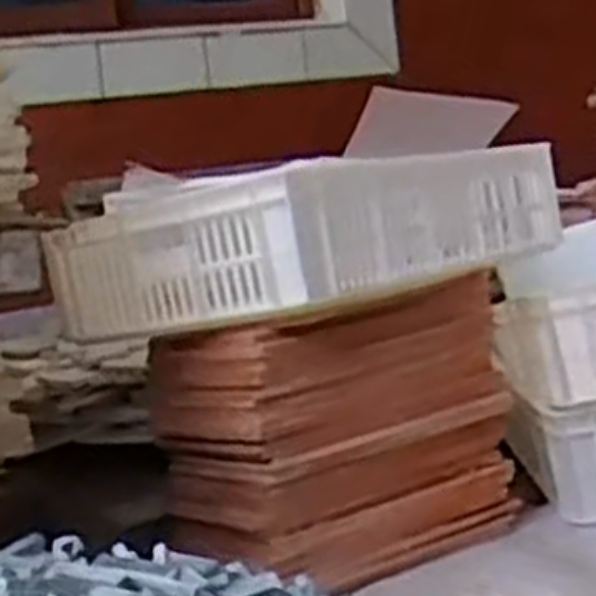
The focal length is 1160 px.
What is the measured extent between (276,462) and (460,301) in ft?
0.939

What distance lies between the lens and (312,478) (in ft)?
3.783

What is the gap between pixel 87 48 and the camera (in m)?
2.344

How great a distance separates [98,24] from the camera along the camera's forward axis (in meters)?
2.443

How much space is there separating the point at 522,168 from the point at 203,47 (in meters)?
1.219

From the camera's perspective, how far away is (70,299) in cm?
125.7

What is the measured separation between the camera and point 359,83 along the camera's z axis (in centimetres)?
263.8

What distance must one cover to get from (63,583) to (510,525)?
0.709 metres

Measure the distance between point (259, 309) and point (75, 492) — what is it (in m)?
0.563

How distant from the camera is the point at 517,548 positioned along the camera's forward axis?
1.232m

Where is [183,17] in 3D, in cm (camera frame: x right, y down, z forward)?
(-25.1, -61.4, 250.2)

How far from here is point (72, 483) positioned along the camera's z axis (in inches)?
60.61

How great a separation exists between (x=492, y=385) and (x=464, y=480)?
10.7 centimetres

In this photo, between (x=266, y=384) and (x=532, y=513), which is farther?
(x=532, y=513)

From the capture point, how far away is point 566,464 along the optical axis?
4.264 feet

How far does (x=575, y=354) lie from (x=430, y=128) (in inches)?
12.20

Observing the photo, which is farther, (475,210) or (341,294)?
(475,210)

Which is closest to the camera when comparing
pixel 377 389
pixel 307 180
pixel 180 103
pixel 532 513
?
pixel 307 180

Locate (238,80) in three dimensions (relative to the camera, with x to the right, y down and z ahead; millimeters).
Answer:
(-133, -485, 2555)

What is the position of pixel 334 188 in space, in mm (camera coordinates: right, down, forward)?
(34, -101, 1062)

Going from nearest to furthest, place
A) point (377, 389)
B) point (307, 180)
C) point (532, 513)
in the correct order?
1. point (307, 180)
2. point (377, 389)
3. point (532, 513)

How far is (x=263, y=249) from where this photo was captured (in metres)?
1.081

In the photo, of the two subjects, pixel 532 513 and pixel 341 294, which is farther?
pixel 532 513
